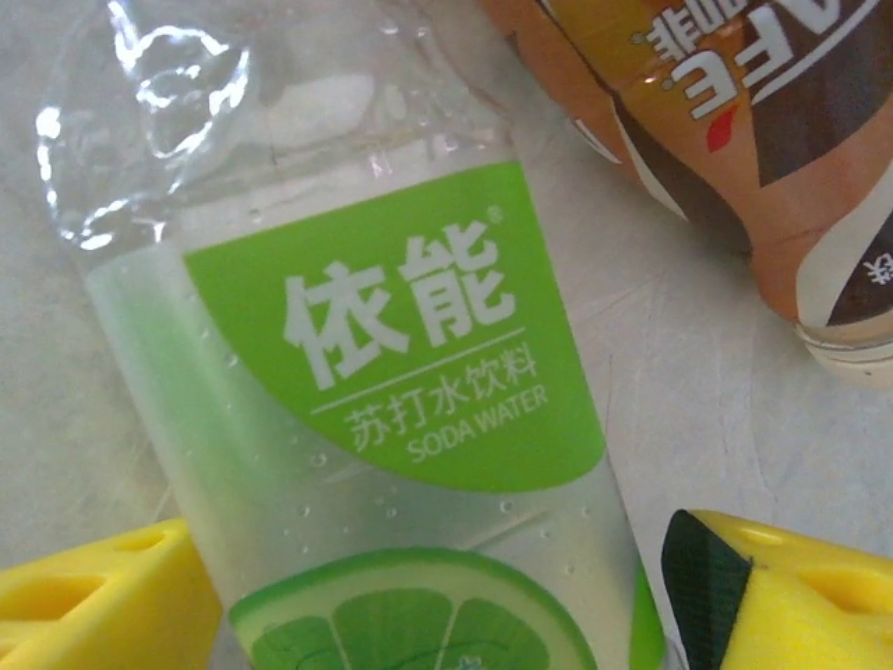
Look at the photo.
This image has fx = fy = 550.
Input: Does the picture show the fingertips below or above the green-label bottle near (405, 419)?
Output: In the picture, the fingertips are below the green-label bottle near (405, 419).
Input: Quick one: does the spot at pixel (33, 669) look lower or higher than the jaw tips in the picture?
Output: In the picture, the spot at pixel (33, 669) appears lower than the jaw tips.
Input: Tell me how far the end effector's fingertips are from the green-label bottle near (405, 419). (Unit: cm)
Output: The gap is 4.1 centimeters.
